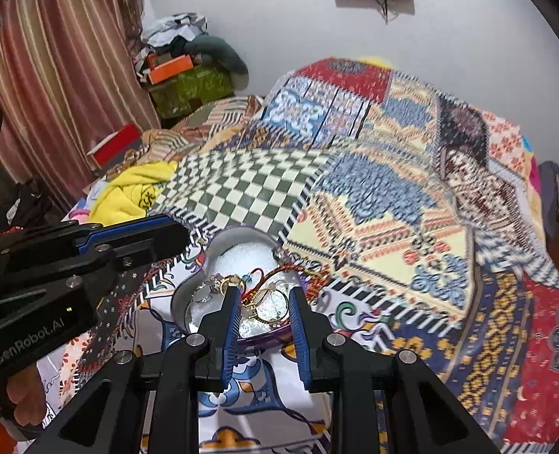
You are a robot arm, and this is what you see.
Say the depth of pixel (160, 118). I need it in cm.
150.7
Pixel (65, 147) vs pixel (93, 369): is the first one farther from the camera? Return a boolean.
true
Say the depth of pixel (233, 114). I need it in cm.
90.3
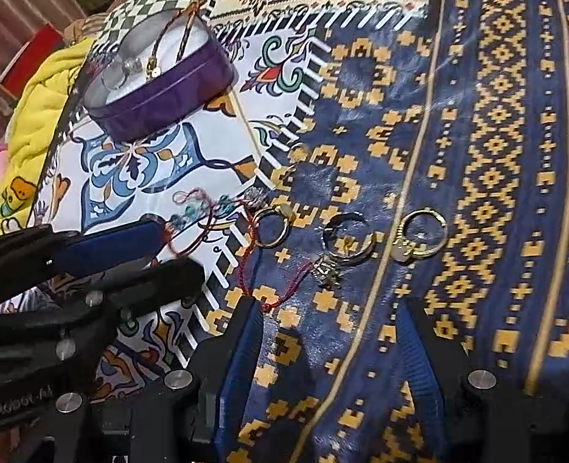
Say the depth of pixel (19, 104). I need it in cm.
49.3
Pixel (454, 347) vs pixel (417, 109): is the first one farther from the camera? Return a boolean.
false
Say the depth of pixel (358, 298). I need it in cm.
14.3
